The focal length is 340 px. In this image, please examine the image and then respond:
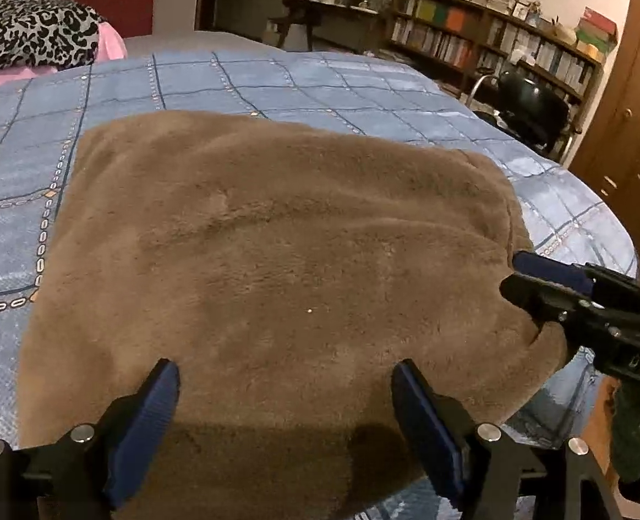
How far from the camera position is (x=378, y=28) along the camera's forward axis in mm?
2276

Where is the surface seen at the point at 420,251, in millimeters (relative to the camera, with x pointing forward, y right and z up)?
(151, 46, 4)

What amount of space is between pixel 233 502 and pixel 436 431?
0.207 ft

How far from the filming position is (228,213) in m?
0.135

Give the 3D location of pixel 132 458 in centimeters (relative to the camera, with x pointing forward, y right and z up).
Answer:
(6.1, -4.3, -4.7)

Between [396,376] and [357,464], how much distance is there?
3.2cm

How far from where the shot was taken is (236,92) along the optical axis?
20.16 inches

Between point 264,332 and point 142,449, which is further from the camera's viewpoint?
point 264,332

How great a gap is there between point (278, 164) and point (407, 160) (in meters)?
0.074

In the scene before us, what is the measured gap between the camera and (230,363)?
0.343 feet

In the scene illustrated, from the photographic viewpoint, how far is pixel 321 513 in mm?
86

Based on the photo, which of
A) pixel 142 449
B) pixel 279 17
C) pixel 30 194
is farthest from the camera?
pixel 279 17

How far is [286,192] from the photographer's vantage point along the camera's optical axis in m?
0.146

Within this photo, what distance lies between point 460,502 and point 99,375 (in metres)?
0.114

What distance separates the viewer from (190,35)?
1.992 m

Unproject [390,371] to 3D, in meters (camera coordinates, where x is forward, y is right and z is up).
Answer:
(0.115, 0.026, -0.040)

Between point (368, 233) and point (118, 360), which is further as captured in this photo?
point (368, 233)

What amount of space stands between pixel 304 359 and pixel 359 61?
2.862 feet

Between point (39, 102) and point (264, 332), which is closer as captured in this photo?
point (264, 332)

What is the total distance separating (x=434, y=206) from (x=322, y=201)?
2.74 inches

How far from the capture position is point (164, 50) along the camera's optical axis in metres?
1.512

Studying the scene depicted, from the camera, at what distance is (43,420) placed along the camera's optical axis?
3.05 inches

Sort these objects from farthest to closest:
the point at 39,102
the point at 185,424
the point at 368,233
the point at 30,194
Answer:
the point at 39,102, the point at 30,194, the point at 368,233, the point at 185,424
